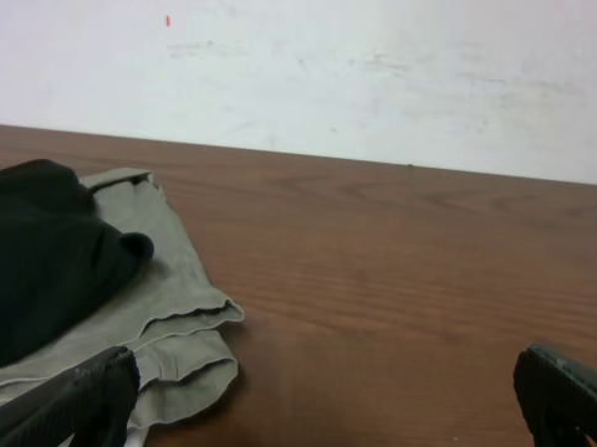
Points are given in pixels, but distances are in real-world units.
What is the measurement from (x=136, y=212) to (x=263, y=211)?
150mm

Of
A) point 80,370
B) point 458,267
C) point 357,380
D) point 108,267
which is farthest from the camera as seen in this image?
point 458,267

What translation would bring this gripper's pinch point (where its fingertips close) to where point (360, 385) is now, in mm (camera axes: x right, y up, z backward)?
(38, -81, -188)

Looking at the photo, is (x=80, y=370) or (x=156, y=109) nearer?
(x=80, y=370)

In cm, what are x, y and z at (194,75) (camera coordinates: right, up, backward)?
(-14.0, 20.2, -55.9)

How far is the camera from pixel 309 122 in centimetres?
58.2

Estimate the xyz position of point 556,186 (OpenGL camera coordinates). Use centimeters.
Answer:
(39.7, 5.6, -59.0)

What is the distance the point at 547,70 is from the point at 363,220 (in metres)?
0.334

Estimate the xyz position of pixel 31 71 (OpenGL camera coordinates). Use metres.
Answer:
(-0.365, 0.209, -0.579)

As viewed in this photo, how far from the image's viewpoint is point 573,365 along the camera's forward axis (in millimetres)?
75

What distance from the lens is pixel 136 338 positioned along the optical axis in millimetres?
238

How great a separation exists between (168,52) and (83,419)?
0.553 metres

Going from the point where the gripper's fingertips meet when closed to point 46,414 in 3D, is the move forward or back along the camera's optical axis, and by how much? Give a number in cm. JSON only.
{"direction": "back", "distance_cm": 2.7}

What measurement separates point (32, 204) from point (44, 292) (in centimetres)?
13.5

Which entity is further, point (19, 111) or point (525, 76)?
point (19, 111)

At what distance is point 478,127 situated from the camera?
0.567m

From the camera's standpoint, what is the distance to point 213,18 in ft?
1.700

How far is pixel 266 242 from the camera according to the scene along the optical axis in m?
0.420

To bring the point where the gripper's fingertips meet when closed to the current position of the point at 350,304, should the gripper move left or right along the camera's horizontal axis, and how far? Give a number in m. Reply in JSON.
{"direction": "right", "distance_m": 0.039}

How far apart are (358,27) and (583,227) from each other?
1.269ft

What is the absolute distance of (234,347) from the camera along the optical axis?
12.03 inches

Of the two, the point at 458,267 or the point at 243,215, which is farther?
the point at 243,215

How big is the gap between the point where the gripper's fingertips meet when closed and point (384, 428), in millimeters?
196

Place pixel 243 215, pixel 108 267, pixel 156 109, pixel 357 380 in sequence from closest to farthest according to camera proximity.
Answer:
pixel 108 267 → pixel 357 380 → pixel 243 215 → pixel 156 109

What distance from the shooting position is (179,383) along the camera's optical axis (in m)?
0.229

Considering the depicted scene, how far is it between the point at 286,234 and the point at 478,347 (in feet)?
0.710

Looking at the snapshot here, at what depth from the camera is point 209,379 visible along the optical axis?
0.765 feet
